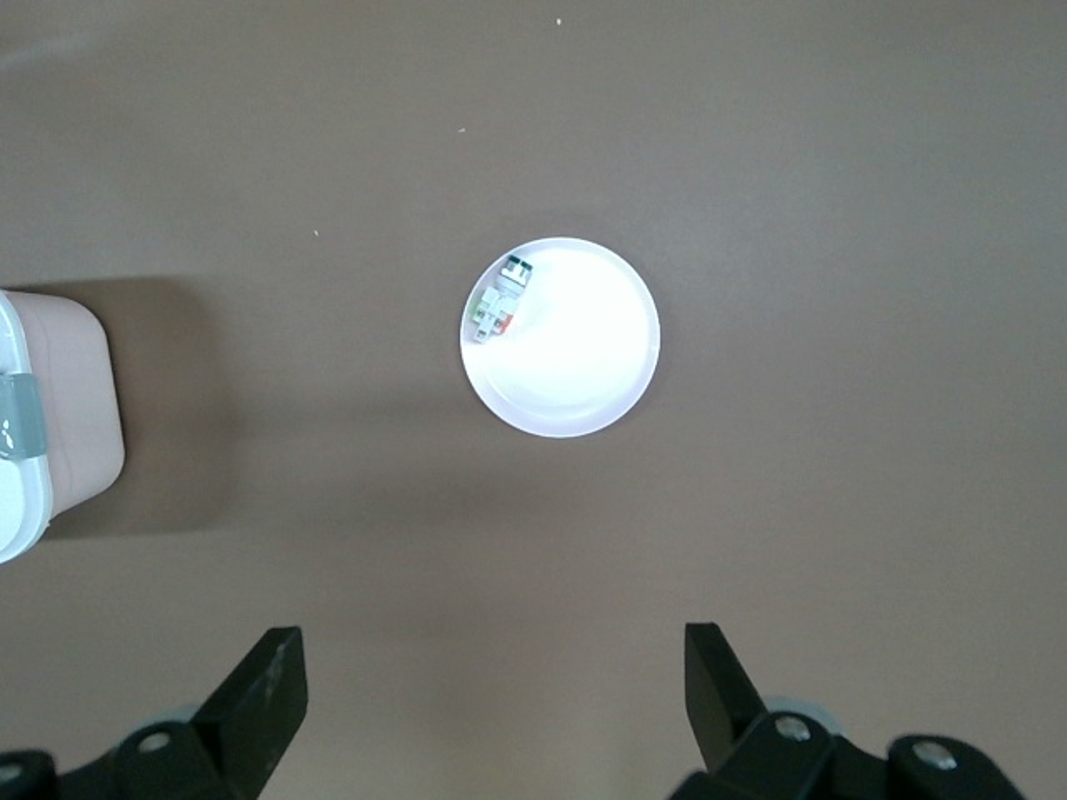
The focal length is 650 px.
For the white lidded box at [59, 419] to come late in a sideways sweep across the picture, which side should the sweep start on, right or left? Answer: right
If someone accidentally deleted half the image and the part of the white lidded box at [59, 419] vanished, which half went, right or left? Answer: left
